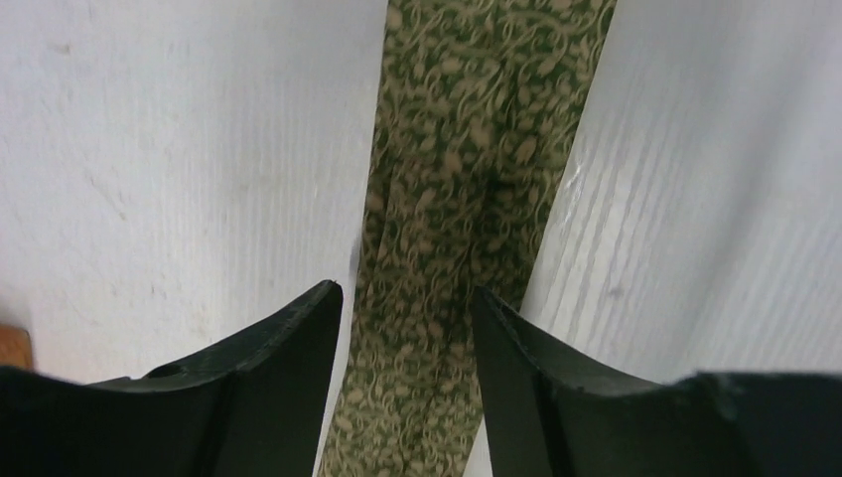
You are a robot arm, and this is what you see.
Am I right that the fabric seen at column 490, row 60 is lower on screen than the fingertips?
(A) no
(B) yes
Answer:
A
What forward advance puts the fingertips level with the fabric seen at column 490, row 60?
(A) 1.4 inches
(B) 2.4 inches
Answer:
A
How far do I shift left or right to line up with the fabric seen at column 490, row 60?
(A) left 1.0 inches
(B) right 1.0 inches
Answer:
B
